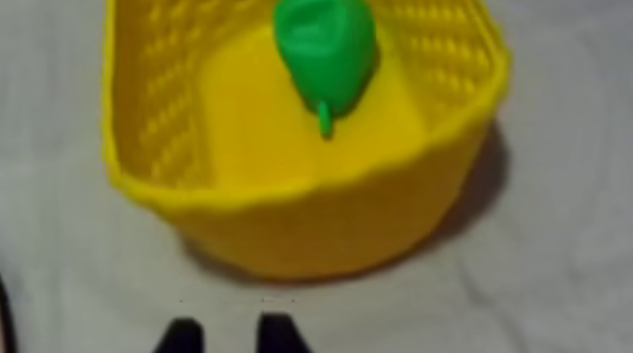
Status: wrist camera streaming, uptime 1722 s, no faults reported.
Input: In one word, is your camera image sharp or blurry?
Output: Blurry
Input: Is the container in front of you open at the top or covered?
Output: It is open at the top.
Input: how far away is the spot at pixel (368,332) from the yellow basket seen at (322,225)
Use inches. Just the number.
Output: 3.2
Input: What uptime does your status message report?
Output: 1722 s
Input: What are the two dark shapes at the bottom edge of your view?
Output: They look like the tips of your gripper's fingers.
